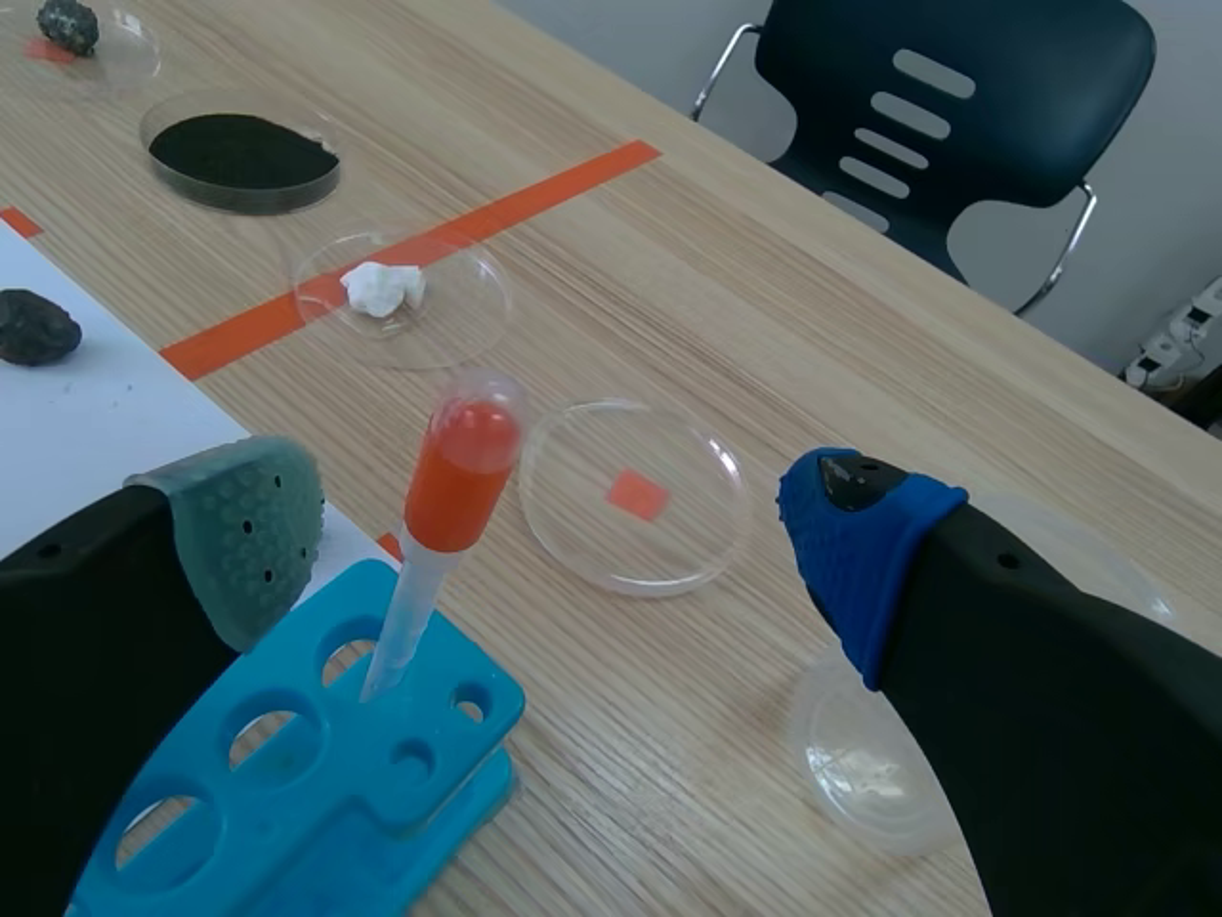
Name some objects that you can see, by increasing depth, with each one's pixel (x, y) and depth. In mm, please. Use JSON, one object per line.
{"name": "blue test tube rack", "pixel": [314, 801], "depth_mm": 136}
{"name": "clear petri dish", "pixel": [862, 767], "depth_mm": 243}
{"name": "clear plastic cup", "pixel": [863, 767], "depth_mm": 244}
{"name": "white paper sheet", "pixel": [73, 430], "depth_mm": 247}
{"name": "dark rock", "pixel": [35, 331], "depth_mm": 250}
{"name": "clear petri dish", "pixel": [632, 499], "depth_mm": 292}
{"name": "white lump", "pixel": [377, 291], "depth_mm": 310}
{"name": "clear petri dish", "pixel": [466, 308], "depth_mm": 336}
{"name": "clear plastic cup", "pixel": [1079, 553], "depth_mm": 342}
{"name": "black powder", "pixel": [243, 163], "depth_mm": 353}
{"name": "clear petri dish", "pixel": [126, 54], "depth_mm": 391}
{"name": "clear petri dish", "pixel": [293, 115], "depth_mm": 395}
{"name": "black chair", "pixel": [915, 113], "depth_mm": 980}
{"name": "white power strip", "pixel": [1163, 360], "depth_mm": 1504}

